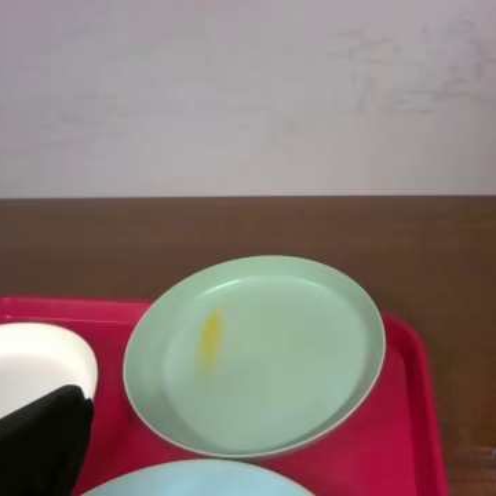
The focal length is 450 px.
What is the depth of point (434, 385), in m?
0.320
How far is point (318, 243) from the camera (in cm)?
51.1
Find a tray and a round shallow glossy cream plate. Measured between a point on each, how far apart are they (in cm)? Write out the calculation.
Tray: at (376, 459), depth ≈ 26.9 cm
Round shallow glossy cream plate: at (254, 358), depth ≈ 33.8 cm
Difference in the image plane ≈ 9.2 cm
Depth difference = 33.8 − 26.9 = 6.9 cm
Distance = √(difference in the image plane² + depth difference²) = √(9.2² + 6.9²) = 11.5 cm
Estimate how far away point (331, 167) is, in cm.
61.2
